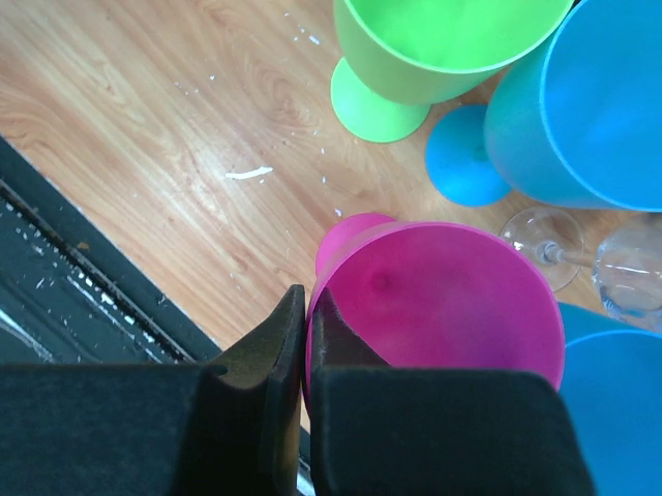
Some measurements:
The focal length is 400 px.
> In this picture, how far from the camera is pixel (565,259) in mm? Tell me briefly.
Depth: 288 millimetres.
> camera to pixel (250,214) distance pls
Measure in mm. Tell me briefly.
Estimated at 300 millimetres.
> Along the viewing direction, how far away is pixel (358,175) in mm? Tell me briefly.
Maybe 300 millimetres.
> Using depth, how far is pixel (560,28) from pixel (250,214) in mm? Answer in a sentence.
That's roughly 221 millimetres.
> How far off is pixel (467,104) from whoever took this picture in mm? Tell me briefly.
Maybe 297 millimetres.
